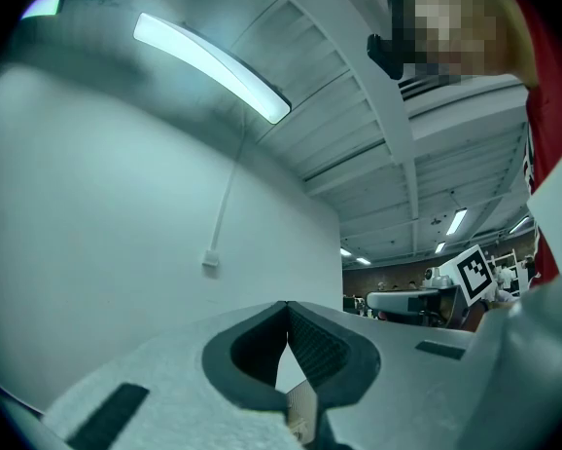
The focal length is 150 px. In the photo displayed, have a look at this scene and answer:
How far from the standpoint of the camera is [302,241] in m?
1.657

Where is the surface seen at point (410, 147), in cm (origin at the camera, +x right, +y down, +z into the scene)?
(123.4, -75.3, 102.7)

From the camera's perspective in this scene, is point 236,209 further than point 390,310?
Yes

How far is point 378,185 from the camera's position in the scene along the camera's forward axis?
6.244 ft

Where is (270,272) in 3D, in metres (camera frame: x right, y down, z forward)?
(-0.089, 0.407, 1.223)

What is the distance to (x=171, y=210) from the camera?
0.802m

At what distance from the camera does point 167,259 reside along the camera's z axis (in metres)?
0.720

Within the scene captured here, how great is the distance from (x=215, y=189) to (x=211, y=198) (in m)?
0.084

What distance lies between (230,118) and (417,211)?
300.8 cm

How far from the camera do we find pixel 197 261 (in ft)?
2.770

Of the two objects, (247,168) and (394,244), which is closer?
(247,168)

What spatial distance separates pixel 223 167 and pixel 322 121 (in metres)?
1.034

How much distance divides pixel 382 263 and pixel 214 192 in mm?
5842

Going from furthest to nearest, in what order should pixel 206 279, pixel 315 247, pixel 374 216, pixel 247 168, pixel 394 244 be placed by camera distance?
pixel 394 244
pixel 374 216
pixel 315 247
pixel 247 168
pixel 206 279

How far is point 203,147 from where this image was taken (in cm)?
106.1

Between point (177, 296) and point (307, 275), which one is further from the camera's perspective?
point (307, 275)

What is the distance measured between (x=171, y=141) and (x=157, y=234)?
2.307 ft

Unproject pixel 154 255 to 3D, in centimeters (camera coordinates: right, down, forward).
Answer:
(-71.7, 16.8, 67.1)

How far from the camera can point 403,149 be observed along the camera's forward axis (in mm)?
1073

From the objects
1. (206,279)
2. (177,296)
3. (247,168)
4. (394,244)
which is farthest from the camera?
(394,244)

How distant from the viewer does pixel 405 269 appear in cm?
430.2

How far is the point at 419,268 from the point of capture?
4.030 meters

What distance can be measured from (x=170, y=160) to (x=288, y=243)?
1.238 meters
